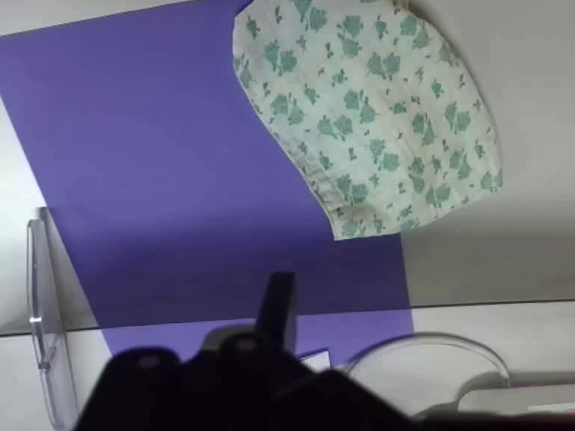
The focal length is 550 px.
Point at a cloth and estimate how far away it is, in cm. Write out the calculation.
Pixel: (352, 72)
Edges: (282, 148), (448, 43)
Span in pixels = √((448 - 282)² + (148 - 43)²) = 196 px
Real span ≈ 14.4 cm
Distance = focal length × real span / span in pixels = 550 × 14.4 / 196 = 40.4 cm
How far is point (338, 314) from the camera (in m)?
0.49
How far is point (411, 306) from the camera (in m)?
0.51
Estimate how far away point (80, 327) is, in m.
0.44
